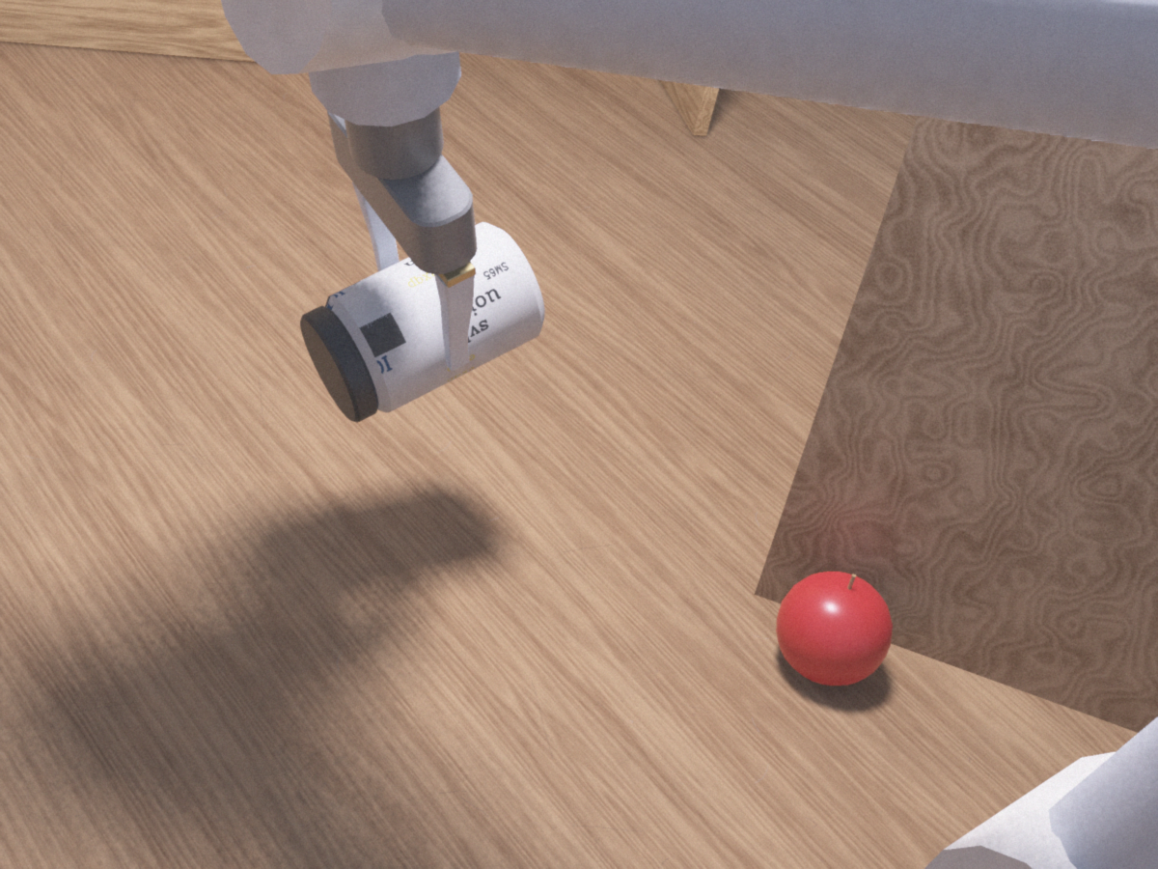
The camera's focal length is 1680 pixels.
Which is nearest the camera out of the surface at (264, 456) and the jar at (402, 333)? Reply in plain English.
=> the jar at (402, 333)
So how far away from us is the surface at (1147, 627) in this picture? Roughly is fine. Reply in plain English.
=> Looks like 1009mm.
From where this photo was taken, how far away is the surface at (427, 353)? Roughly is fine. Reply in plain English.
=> 925mm, roughly.
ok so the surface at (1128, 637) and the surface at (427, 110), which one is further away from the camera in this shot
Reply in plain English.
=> The surface at (1128, 637), I'd say.
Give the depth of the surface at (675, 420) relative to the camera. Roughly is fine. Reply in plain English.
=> Roughly 1232mm from the viewpoint.
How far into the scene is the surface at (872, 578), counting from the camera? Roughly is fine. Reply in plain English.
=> The camera is 1051mm from the surface at (872, 578).
